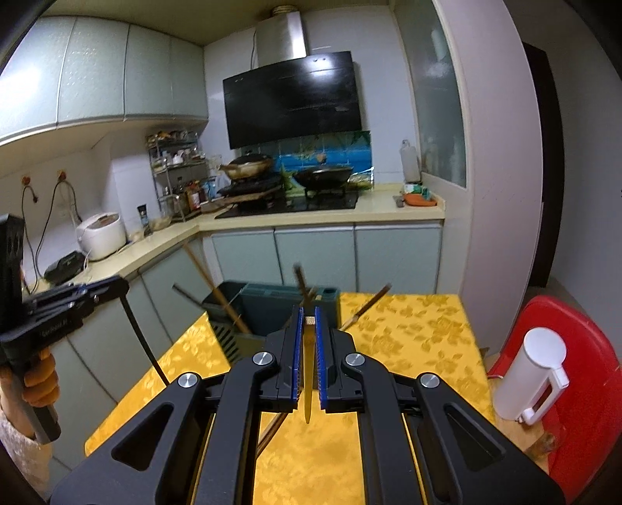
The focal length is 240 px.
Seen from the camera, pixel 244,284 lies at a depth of 0.4 m.
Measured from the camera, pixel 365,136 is 1.3 m away.
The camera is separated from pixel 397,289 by 1.1 m.
